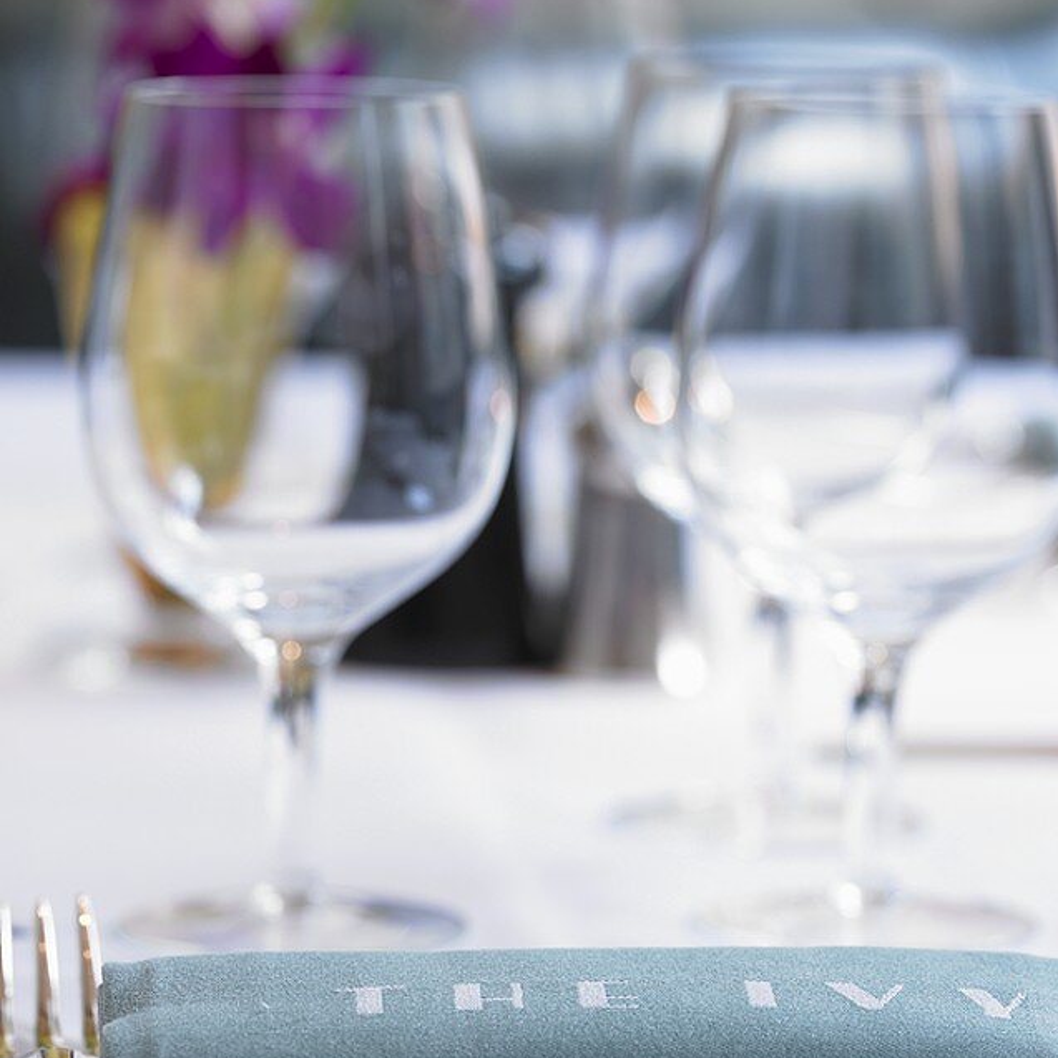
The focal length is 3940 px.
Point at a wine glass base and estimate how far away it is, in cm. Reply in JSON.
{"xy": [294, 924], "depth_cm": 90.6}
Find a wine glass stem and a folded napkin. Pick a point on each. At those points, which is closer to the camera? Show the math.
Wine glass stem: pixel (872, 781), depth: about 94.1 cm
Folded napkin: pixel (650, 1057), depth: about 76.5 cm
Depths: 76.5 < 94.1
Closer: folded napkin
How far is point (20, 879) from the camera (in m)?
0.956
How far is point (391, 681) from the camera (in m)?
1.194
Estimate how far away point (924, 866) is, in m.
0.990
